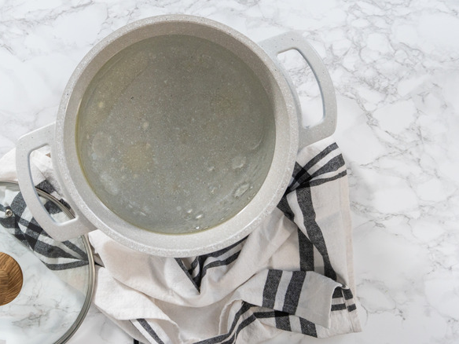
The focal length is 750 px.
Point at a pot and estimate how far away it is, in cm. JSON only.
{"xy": [177, 135], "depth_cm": 83.2}
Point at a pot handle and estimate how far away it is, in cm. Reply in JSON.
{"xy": [32, 195], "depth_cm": 80.5}
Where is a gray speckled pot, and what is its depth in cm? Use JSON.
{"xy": [229, 227], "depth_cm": 82.3}
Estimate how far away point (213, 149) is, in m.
0.832
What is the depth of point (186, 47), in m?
0.812
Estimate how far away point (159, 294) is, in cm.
90.1
